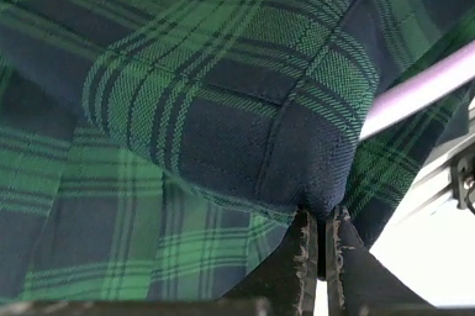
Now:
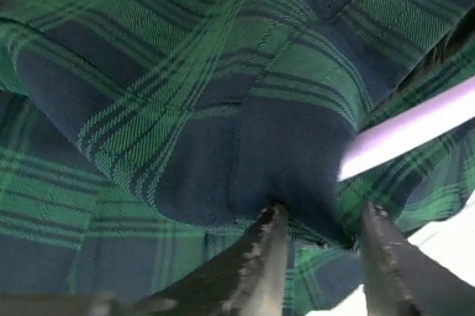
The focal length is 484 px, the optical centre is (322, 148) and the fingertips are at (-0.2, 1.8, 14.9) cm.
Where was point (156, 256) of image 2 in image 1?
[117, 215]
